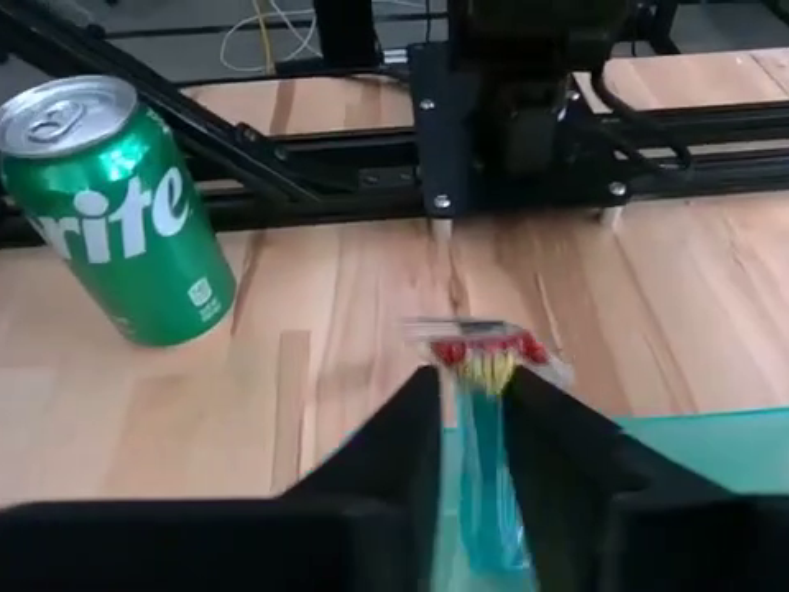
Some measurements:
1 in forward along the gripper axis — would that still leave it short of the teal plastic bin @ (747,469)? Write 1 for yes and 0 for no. 1
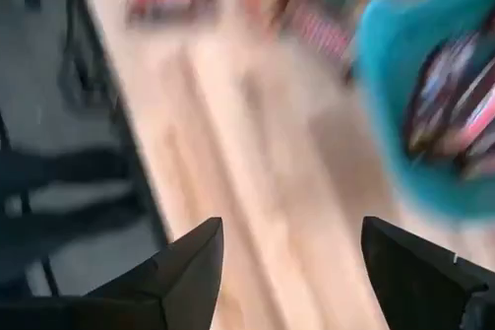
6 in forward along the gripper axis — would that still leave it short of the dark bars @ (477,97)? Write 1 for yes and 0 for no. 0
